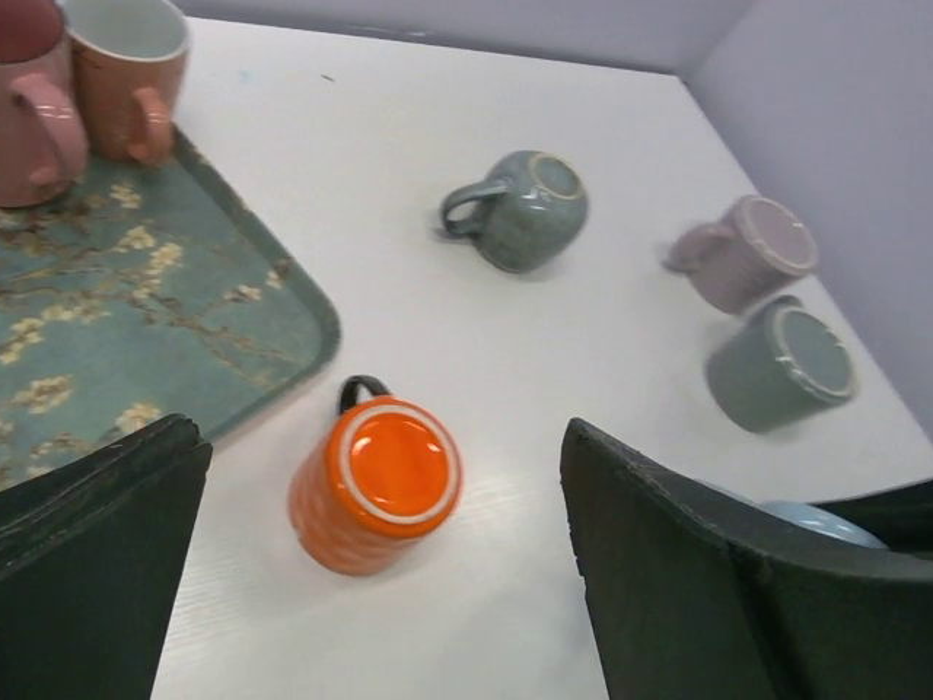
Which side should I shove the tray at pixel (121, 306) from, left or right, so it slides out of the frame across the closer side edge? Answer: right
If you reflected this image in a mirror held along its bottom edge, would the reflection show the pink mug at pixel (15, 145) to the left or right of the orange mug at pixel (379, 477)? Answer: left
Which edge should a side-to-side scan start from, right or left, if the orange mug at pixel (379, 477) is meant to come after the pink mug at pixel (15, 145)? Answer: left
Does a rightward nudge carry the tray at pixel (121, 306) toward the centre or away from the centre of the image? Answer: toward the centre
